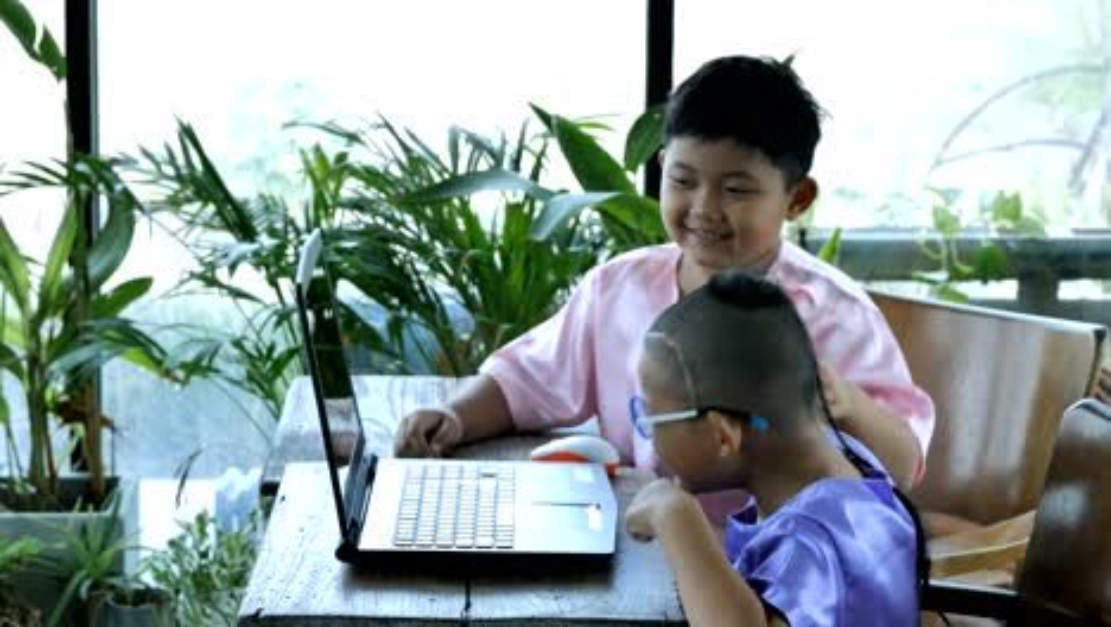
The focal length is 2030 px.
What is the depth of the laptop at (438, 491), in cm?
185.7
